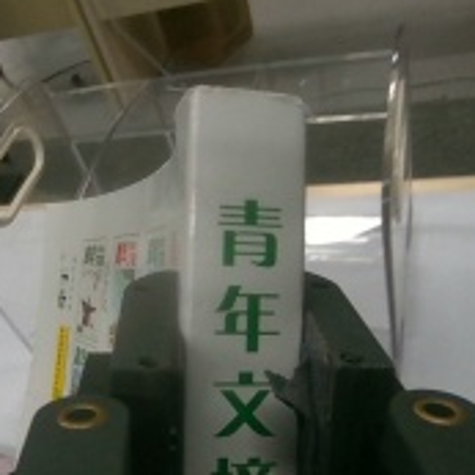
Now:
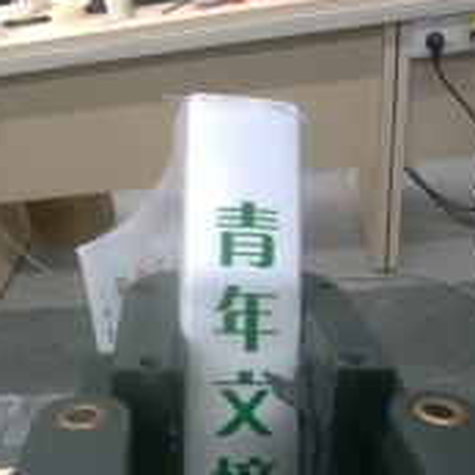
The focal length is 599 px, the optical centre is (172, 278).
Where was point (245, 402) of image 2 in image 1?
moved
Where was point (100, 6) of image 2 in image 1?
out of view
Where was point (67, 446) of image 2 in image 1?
on the gripper
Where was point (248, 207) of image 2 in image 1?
moved
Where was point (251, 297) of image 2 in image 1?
moved
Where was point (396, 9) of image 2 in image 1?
out of view
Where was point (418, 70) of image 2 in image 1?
out of view
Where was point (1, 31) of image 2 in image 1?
out of view
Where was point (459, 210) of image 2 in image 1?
out of view
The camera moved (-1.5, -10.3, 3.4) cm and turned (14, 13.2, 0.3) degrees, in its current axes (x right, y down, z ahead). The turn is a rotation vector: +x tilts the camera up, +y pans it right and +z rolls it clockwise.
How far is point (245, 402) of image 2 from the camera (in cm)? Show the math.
Same point in image 1: it moved, so can't triangulate
Estimated depth ~ 8.9 cm
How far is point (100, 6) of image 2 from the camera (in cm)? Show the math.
Same point in image 1: out of view, so can't triangulate
Estimated depth ~ 153.2 cm
